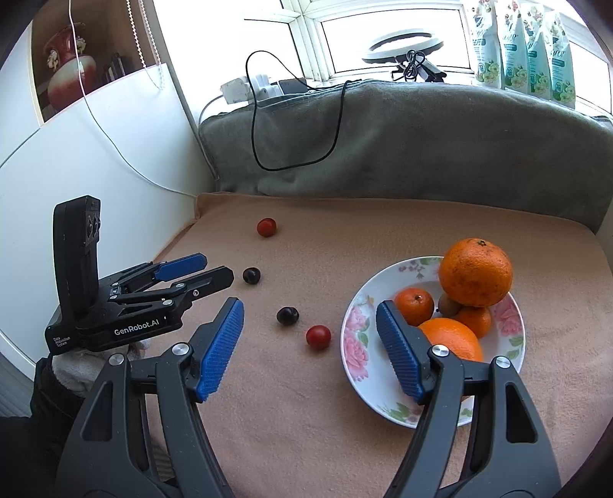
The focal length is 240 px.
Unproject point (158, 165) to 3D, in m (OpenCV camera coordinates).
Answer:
(-0.315, -0.161, 0.406)

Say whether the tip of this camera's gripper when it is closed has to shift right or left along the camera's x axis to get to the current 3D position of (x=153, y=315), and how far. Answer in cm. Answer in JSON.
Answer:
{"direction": "left", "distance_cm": 9.7}

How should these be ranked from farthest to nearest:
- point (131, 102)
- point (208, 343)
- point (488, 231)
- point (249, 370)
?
point (131, 102)
point (488, 231)
point (249, 370)
point (208, 343)

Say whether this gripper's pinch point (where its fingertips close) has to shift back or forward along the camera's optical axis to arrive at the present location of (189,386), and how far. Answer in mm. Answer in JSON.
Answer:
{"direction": "back", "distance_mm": 70}

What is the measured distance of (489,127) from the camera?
21.0cm

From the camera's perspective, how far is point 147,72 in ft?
1.014

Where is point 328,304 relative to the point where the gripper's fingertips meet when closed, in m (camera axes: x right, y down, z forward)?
(0.022, 0.035, 0.136)

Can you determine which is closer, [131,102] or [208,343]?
[208,343]

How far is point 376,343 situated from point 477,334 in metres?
0.098

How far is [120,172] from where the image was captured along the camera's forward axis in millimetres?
331

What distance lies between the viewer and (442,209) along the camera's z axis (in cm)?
31.4

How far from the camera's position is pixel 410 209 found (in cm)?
33.5

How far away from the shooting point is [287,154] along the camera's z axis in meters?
0.382

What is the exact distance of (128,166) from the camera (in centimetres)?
34.3

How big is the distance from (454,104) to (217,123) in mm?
430

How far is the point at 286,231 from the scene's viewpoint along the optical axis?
39.0cm

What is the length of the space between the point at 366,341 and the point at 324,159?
272 millimetres

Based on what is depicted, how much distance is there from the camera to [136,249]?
0.389 meters

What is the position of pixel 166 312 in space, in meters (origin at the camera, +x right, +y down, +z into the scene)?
(-0.087, 0.043, 0.123)

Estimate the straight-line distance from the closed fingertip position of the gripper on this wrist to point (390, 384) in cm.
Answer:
11.3

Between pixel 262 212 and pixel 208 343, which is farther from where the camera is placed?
pixel 262 212

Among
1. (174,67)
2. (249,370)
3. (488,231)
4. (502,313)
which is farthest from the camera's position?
(174,67)

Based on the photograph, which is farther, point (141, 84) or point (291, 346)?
point (141, 84)

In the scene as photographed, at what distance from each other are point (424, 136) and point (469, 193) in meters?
0.114

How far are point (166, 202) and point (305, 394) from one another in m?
0.457

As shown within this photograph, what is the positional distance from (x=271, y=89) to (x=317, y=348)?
413 millimetres

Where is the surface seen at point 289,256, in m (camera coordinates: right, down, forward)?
(-0.027, 0.021, 0.344)
